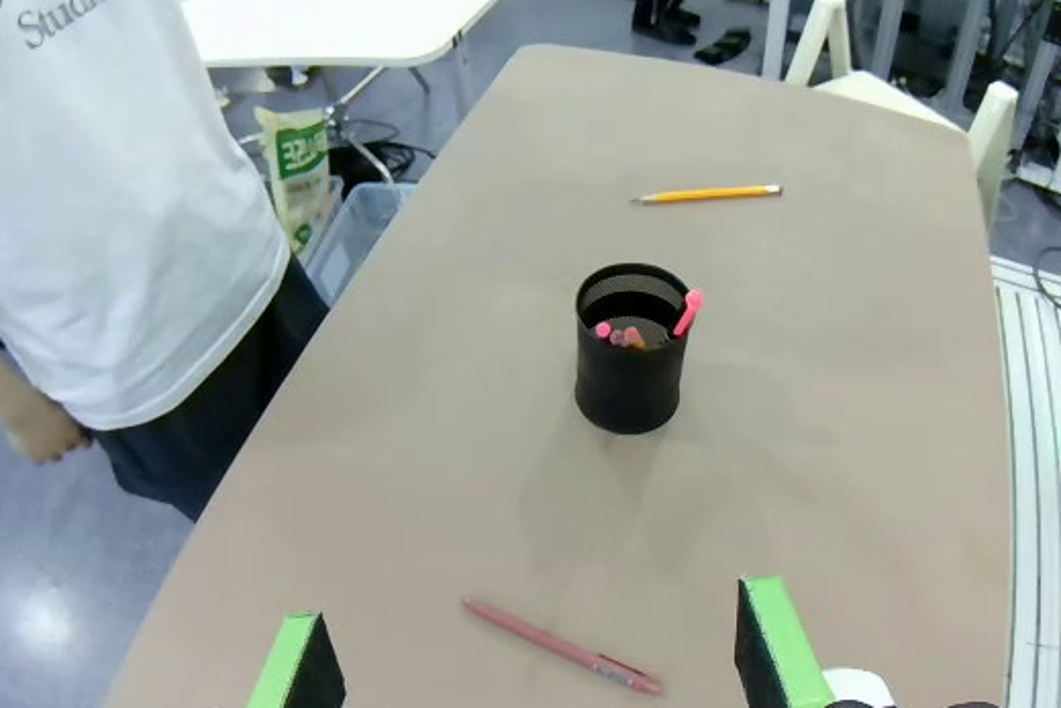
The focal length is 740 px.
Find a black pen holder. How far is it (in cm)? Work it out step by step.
Position in the image: (627, 388)
Edges: (631, 264), (631, 433)
Size in pixels = 433 - 264 = 169 px
Real size ≈ 12.5 cm
Depth = focal length · real size / size in pixels = 740 · 12.5 / 169 = 54.7 cm
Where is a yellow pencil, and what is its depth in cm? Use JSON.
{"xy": [721, 190], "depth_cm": 71.3}
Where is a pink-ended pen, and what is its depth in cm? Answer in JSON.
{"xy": [631, 678], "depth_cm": 44.4}
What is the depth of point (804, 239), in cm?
67.2
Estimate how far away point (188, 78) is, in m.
0.62
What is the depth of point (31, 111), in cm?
46.0
